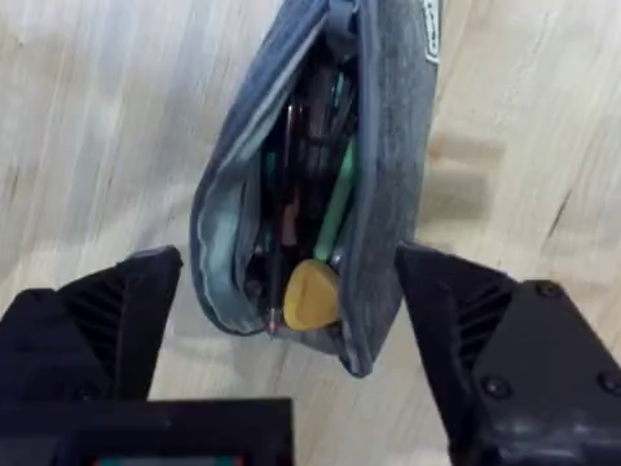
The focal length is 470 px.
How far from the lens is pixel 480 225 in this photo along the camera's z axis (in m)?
0.297

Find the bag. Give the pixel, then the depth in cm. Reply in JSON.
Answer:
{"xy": [383, 154], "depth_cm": 20.3}

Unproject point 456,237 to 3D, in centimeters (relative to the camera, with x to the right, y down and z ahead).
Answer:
(9.0, 0.3, 29.8)

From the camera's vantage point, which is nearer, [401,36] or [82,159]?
[401,36]

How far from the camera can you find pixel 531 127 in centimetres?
28.5

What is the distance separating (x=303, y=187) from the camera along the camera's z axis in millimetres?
263

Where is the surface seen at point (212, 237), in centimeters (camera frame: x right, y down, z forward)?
(-4.6, 0.2, 21.9)

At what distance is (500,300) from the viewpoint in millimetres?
166

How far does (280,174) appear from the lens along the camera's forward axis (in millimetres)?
257

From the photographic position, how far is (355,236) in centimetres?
21.0

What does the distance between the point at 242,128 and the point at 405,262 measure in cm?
8.8

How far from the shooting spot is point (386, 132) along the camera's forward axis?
0.660ft

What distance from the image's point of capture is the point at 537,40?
276 millimetres

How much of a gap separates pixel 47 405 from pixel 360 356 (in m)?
0.150

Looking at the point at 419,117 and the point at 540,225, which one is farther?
the point at 540,225

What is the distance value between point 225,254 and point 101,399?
0.115 meters

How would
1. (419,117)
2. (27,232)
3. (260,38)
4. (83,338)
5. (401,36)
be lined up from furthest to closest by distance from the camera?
(27,232)
(260,38)
(419,117)
(401,36)
(83,338)

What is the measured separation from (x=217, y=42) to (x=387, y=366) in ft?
0.761
